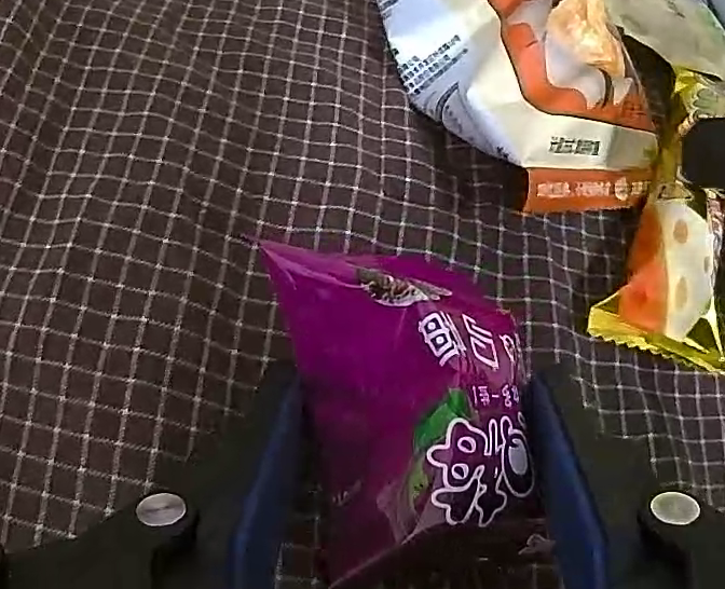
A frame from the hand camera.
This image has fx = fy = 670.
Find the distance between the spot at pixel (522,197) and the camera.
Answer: 16.9 cm
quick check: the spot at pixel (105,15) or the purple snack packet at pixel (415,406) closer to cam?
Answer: The purple snack packet at pixel (415,406)
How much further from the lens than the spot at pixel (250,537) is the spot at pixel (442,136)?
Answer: 9.2 cm
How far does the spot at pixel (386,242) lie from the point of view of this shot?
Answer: 15.1 cm
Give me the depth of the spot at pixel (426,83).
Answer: 16.2 cm
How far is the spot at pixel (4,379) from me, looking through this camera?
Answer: 11.4 cm
